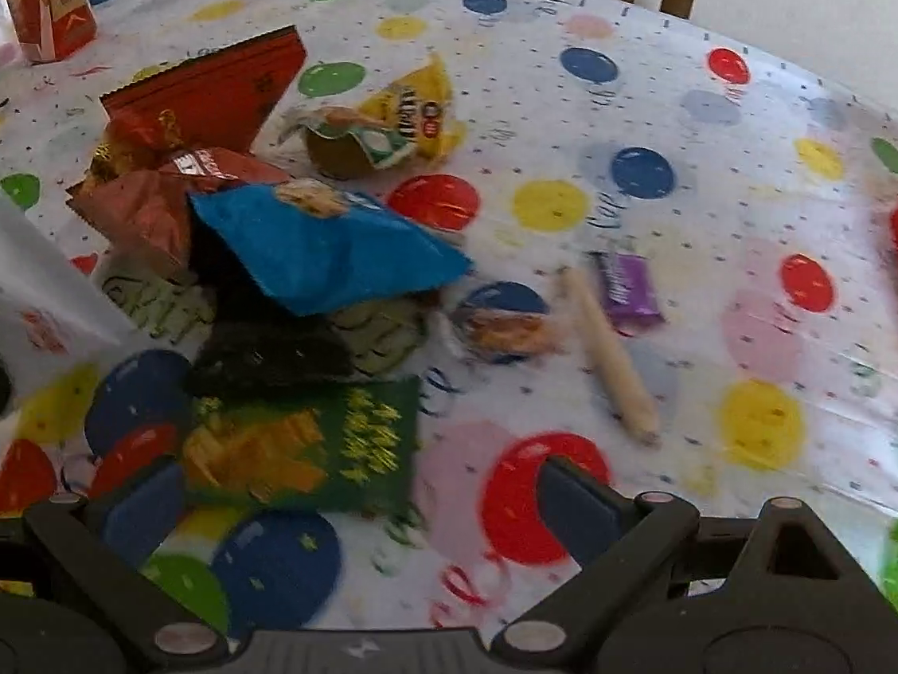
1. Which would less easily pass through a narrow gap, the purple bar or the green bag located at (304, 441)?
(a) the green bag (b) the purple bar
(a)
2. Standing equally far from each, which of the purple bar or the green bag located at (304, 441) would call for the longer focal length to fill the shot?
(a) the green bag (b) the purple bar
(b)
